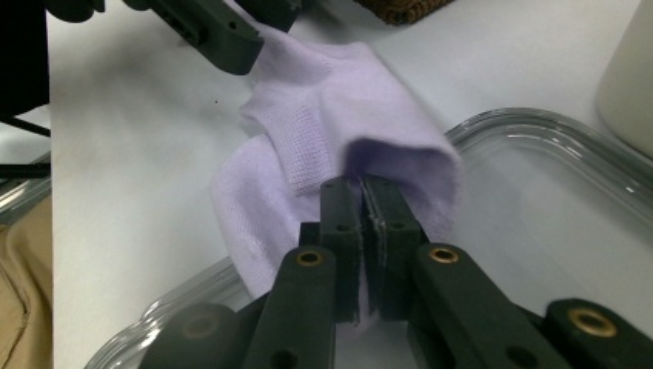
<question>How far off is the point at x=390, y=120 from whoever took this picture? Give it in centimetres. Format: JSON</question>
<answer>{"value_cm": 9.3}</answer>
<question>From this vantage point, how far off is the point at x=60, y=266? Give it in centimetres. Format: JSON</question>
<answer>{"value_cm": 14.3}</answer>
<question>Looking at this photo, what's the depth of the point at x=530, y=189? Give it in centimetres. Format: JSON</question>
<answer>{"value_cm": 11.3}</answer>
<question>Compute the depth of the point at x=547, y=239 in camera coordinates. Give it in centimetres. Format: JSON</question>
<answer>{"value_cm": 10.4}</answer>
